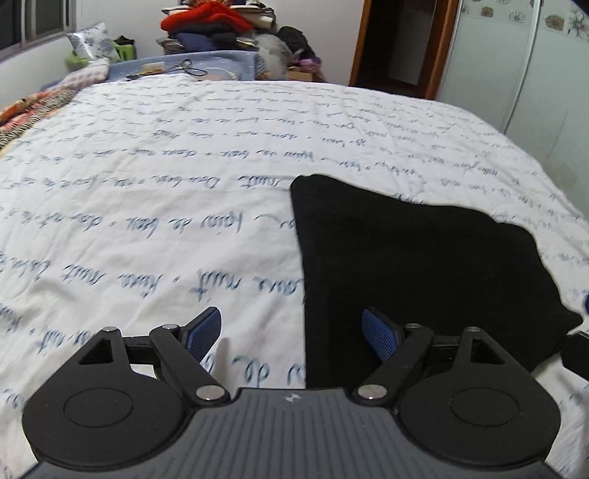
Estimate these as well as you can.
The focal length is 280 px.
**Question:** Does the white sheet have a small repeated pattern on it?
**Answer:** Yes, the white sheet has a small dark pattern repeated all over it.

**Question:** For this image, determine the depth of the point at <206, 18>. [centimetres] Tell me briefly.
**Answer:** 143.4 cm, roughly.

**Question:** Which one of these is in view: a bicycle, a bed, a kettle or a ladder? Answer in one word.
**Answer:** Bed

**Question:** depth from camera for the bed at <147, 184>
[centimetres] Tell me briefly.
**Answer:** Its depth is about 27.7 cm.

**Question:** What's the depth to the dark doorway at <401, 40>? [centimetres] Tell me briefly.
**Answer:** Roughly 294.2 cm from the viewpoint.

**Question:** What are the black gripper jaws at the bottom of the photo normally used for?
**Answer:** They are used for grasping and holding objects.

